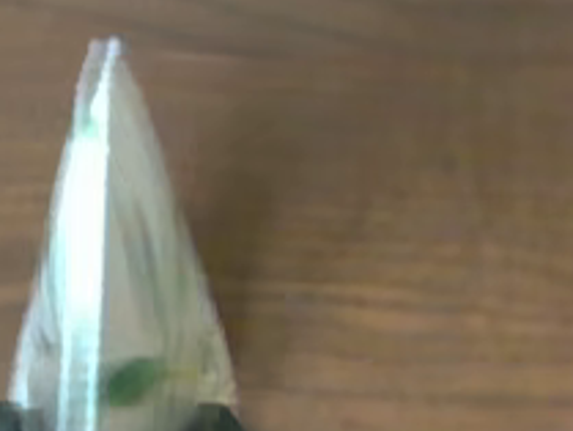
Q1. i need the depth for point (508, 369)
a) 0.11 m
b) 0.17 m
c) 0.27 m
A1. c)

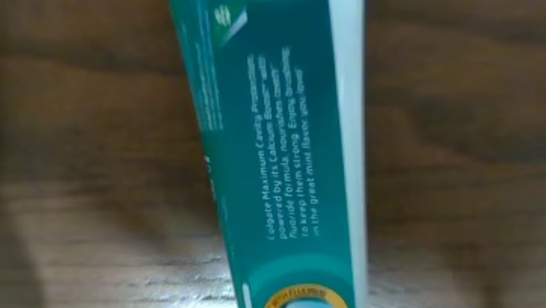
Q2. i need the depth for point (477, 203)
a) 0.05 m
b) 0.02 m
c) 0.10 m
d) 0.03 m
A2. c)

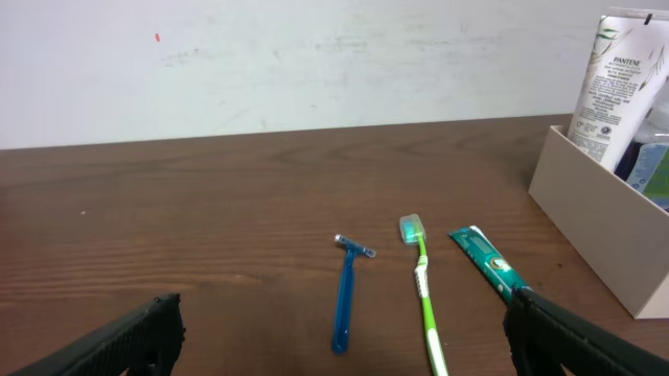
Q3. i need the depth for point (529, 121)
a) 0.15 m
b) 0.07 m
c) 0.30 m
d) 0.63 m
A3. d)

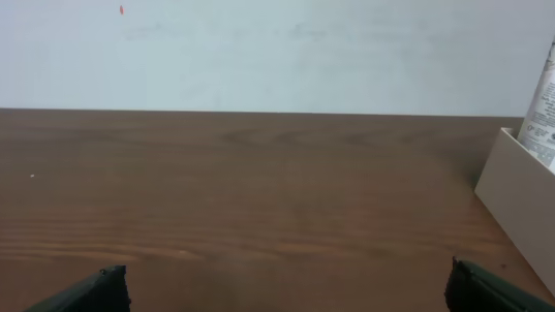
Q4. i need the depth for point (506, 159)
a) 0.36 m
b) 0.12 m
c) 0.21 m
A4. a)

